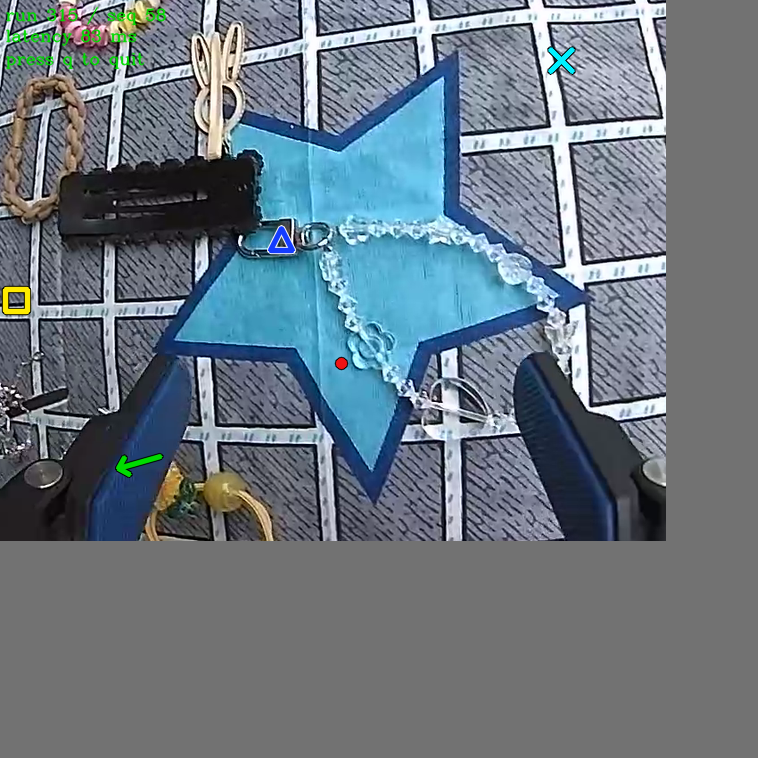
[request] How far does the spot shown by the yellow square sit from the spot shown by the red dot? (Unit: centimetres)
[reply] 13.9
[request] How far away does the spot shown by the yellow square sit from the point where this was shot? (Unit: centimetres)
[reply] 20.1
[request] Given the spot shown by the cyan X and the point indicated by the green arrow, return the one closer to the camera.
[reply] point indicated by the green arrow
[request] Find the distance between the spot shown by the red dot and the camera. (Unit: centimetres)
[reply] 16.8
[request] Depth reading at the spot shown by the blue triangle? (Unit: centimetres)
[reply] 17.3
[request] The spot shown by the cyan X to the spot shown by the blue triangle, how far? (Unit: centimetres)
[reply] 10.9
